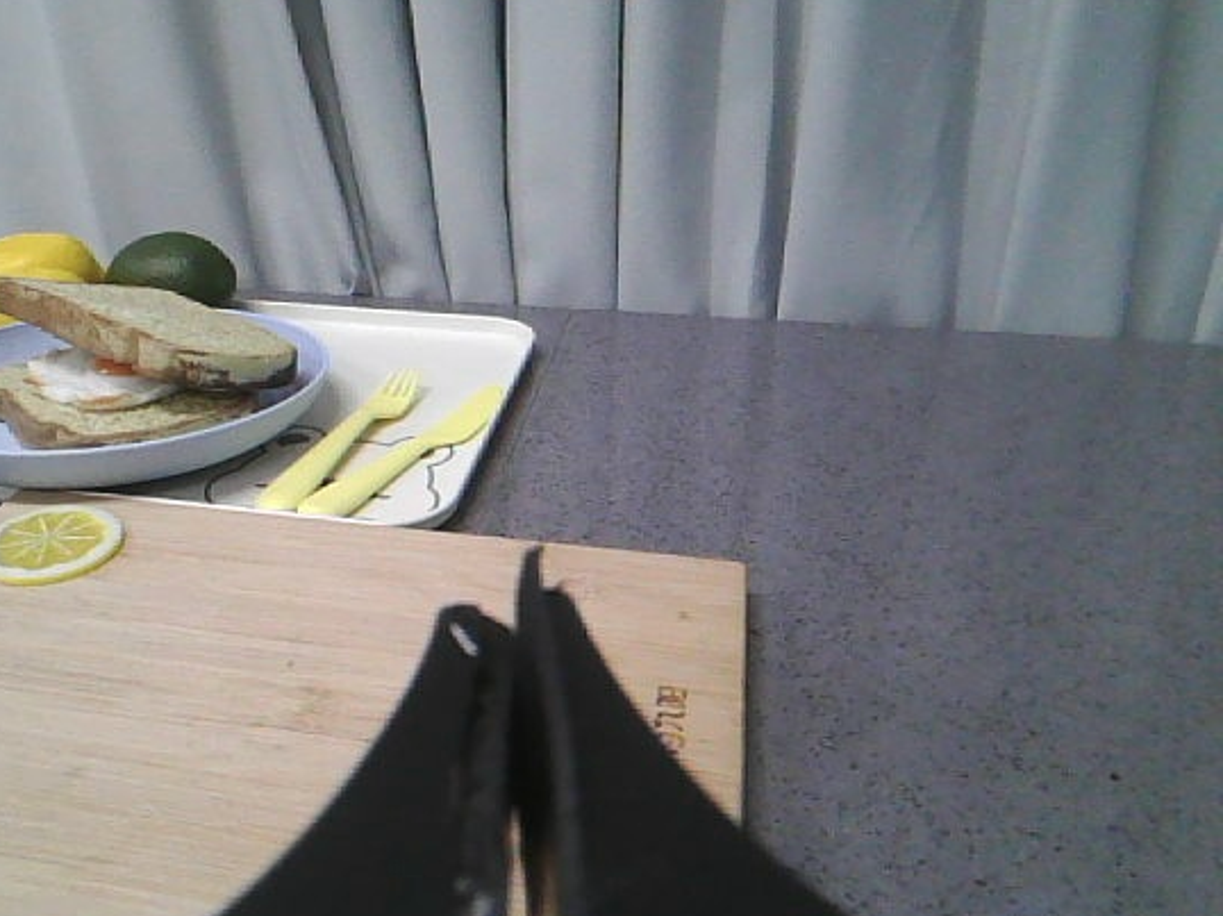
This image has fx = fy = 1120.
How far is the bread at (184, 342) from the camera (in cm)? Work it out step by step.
True size ~ 16.2 cm
Edges: (0, 277), (290, 380)
Size in pixels = sqrt((290 - 0)**2 + (380 - 277)**2) = 308 px
Depth = focal length * true size / size in pixels = 1120 * 16.2 / 308 = 58.9 cm
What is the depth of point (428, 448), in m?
0.576
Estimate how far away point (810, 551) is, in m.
0.493
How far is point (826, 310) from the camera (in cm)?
74.9
